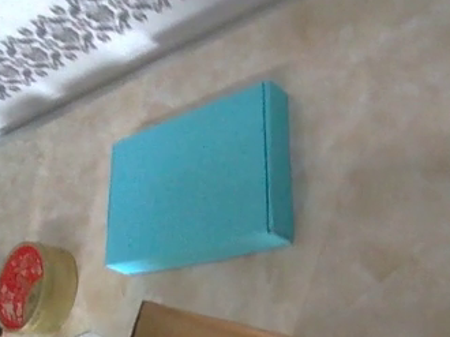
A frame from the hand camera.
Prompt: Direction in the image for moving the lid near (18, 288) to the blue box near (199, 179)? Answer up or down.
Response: up

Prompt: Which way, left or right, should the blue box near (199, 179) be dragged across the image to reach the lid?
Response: left

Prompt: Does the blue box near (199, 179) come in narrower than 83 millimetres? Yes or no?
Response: no

